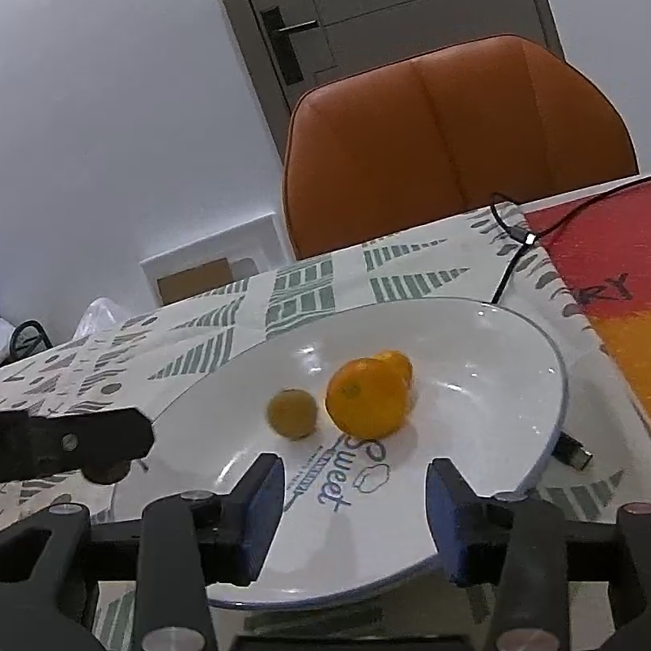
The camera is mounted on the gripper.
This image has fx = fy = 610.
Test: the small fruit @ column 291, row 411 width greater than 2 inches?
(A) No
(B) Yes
A
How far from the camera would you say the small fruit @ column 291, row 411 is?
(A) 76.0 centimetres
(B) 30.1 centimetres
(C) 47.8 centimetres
B
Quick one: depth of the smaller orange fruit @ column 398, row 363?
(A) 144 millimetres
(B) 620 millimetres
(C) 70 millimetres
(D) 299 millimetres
D
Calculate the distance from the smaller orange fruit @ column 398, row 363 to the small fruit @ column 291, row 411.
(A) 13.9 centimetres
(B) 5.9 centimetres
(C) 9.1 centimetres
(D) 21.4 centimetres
B
